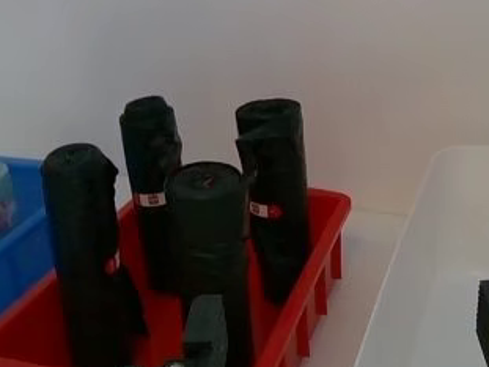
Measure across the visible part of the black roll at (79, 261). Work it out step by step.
Physical size ≈ 3.8 cm
Edge pixels: (55, 266), (118, 255)
Size in pixels = √((118 - 55)² + (266 - 255)²) = 64 px
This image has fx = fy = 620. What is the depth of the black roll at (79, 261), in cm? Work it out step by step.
Distance from the camera = focal length · physical size / size in pixels = 620 · 3.8 / 64 = 36.8 cm
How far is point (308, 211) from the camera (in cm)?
47.6
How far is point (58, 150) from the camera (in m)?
0.375
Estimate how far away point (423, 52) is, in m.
0.554
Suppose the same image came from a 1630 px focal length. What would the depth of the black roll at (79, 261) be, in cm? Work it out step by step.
Distance from the camera = focal length · physical size / size in pixels = 1630 · 3.8 / 64 = 96.8 cm
